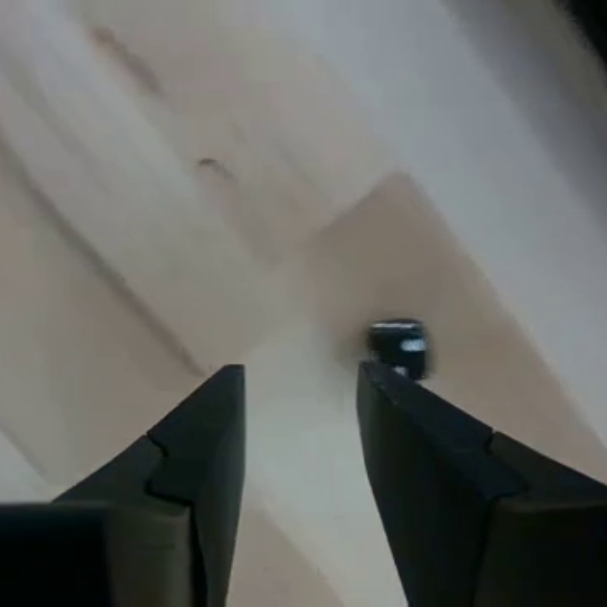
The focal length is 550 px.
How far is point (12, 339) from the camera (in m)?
0.152
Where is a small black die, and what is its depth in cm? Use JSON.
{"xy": [395, 336], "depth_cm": 14.2}
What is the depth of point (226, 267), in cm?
14.7
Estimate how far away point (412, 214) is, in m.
0.144
